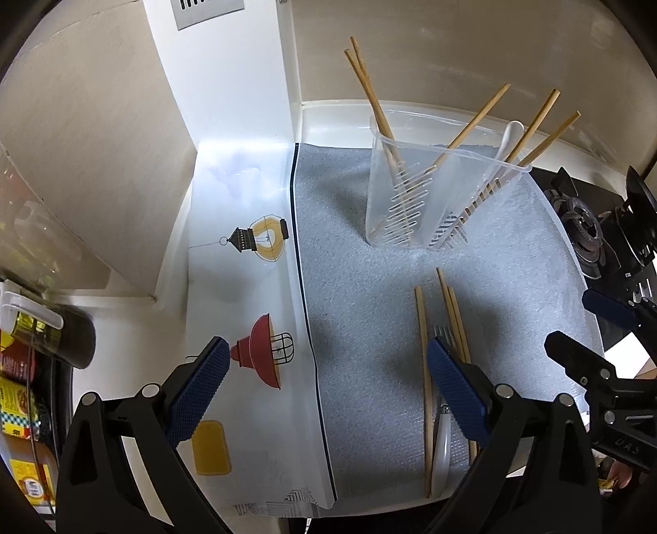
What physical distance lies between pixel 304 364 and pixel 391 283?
0.127m

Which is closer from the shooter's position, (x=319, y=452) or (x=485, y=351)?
(x=319, y=452)

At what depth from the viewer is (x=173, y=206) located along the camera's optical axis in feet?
0.840

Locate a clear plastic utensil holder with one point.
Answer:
(431, 197)

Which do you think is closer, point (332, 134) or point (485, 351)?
point (485, 351)

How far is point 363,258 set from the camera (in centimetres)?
29.0

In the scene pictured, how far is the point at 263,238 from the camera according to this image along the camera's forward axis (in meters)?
0.296

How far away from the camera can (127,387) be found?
219 millimetres

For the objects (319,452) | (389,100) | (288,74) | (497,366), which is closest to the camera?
(319,452)

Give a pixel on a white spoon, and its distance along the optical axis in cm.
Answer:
[509, 137], 16.8 cm

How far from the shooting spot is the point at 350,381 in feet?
0.738

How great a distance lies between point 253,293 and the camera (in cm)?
26.8

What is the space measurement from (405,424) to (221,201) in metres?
0.328

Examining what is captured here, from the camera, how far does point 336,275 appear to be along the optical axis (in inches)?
11.05

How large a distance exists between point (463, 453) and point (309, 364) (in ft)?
0.625

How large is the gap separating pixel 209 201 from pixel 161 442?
29.6 centimetres

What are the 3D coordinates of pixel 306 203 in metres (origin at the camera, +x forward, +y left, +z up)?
(0.331, 0.028, 0.087)

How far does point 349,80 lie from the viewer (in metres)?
0.347

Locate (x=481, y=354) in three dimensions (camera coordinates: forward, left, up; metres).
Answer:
(0.227, -0.168, -0.095)
